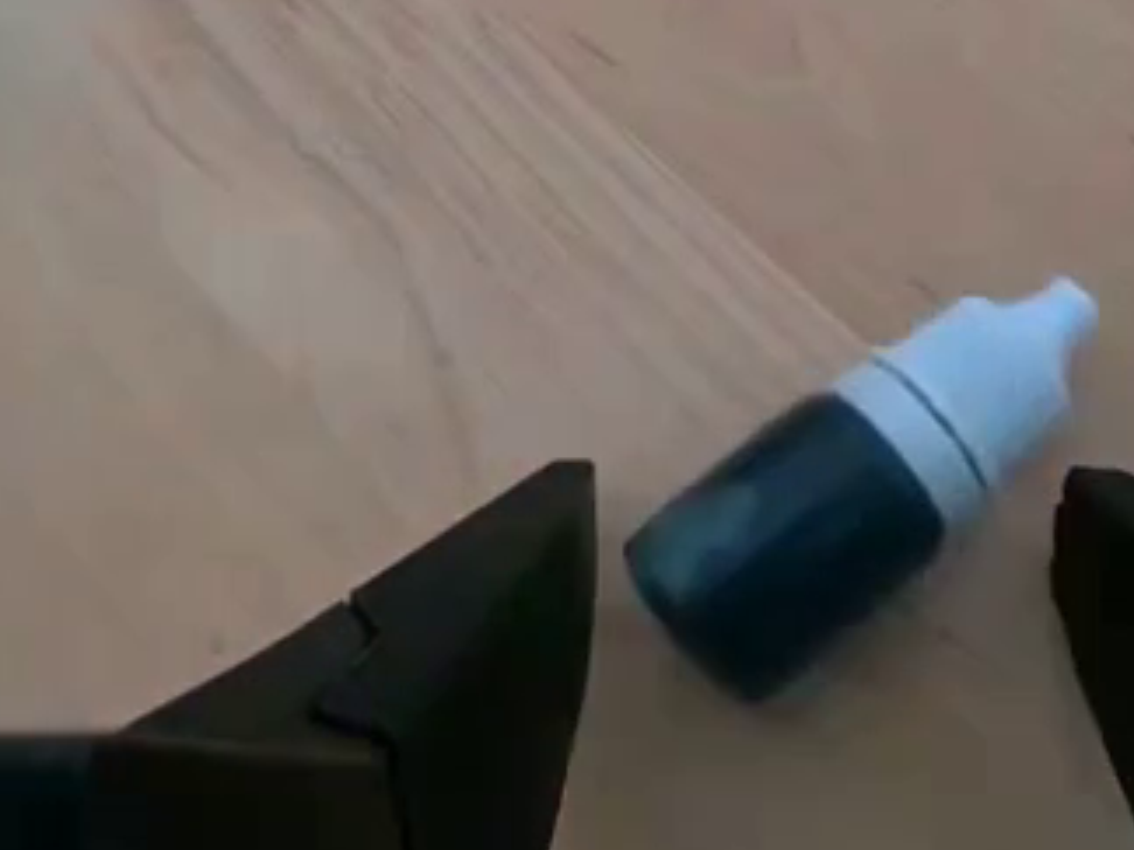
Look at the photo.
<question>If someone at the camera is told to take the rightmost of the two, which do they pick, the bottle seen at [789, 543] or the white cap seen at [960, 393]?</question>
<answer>The white cap</answer>
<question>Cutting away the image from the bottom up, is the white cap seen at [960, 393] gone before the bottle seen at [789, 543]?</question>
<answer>No</answer>
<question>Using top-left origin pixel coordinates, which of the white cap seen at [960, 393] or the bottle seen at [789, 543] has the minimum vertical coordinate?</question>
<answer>The white cap</answer>
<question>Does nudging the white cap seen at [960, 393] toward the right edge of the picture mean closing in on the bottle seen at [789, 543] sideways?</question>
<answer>No</answer>
